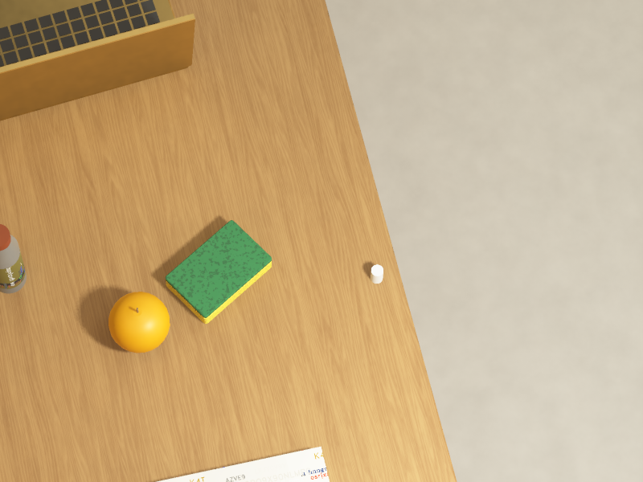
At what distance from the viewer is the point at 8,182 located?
2857 millimetres

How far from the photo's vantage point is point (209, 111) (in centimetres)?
290.2

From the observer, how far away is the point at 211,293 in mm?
2773

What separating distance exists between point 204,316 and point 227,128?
270 millimetres

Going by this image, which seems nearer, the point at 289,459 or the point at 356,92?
the point at 289,459

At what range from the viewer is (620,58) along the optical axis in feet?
12.255

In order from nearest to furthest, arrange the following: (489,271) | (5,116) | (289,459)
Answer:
(289,459)
(5,116)
(489,271)

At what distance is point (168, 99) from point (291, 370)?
40.4 centimetres

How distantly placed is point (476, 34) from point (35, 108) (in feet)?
3.531

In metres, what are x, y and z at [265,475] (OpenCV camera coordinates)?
(-0.066, 0.279, 2.679)

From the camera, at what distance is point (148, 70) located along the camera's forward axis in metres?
2.880

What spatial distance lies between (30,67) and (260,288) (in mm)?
393

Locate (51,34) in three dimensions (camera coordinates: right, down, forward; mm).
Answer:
(-349, -268, 2929)

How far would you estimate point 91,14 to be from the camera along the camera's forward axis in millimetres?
2942

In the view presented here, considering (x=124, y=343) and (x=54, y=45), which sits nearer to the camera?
(x=124, y=343)

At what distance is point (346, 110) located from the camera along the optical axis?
114.42 inches

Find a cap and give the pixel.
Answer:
[377, 274]

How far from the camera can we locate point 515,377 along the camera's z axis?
3507 millimetres
